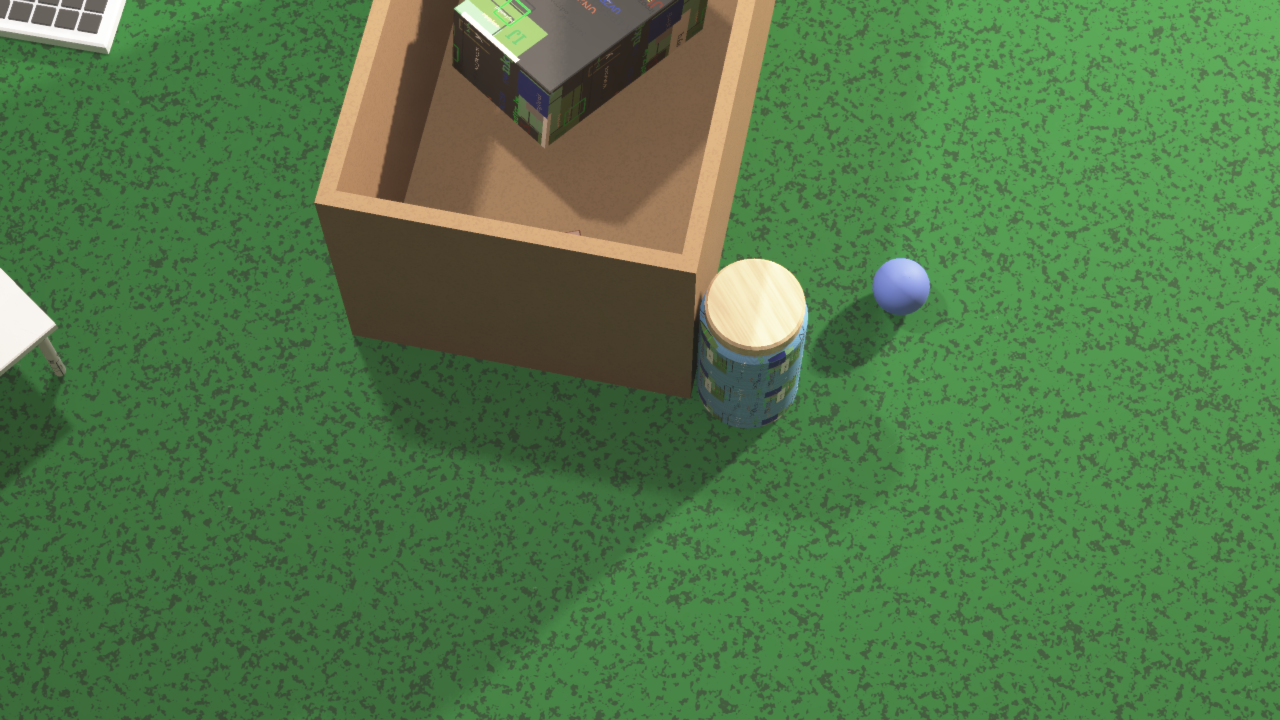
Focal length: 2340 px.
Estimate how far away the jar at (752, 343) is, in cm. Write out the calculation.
Actual size ≈ 7.3 cm
Edges: (698, 340), (803, 346)
Size in pixels = sqrt((803 - 698)^2 + (346 - 340)^2) = 105 px
Depth = focal length * actual size / size in pixels = 2340 * 7.3 / 105 = 162.7 cm
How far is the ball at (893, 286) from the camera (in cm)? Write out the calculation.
Actual size ≈ 4.2 cm
Edges: (872, 286), (929, 286)
Size in pixels = 929 - 872 = 57 px
Depth = focal length * actual size / size in pixels = 2340 * 4.2 / 57 = 172.4 cm
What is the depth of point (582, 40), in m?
1.697
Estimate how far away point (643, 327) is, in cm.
164.0
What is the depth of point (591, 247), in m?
1.549
